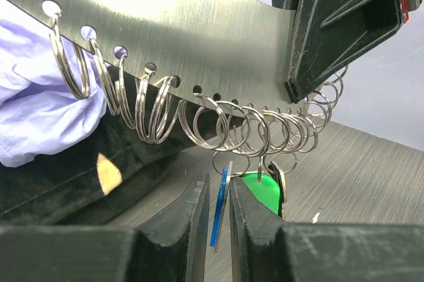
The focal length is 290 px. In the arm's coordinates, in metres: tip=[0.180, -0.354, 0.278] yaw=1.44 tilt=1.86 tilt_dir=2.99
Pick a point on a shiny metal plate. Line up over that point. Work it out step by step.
Shiny metal plate: pixel (193, 36)
Going straight down, the gripper lands at: (218, 179)
Gap right in the picture ≈ -0.004 m
Gap up in the picture ≈ -0.013 m (measured parallel to the ground, though from here the point appears above the landing spot)
Picture right, in the arm's axes = (cos(yaw), sin(yaw)) = (cos(1.44), sin(1.44)) = (0.130, 0.991)
Picture up, in the arm's axes = (-sin(yaw), cos(yaw)) = (-0.991, 0.130)
Move = gap right * picture right + gap up * picture up = -0.004 * (0.130, 0.991) + (-0.013) * (-0.991, 0.130) = (0.012, -0.006) m
New position = tip + move = (0.180, -0.354) + (0.012, -0.006) = (0.192, -0.360) m
Length of the move = sqrt(0.012^2 + (-0.006)^2) = 0.013 m
Already lined up (within 0.02 m)? 0.013 < 0.02, so yes
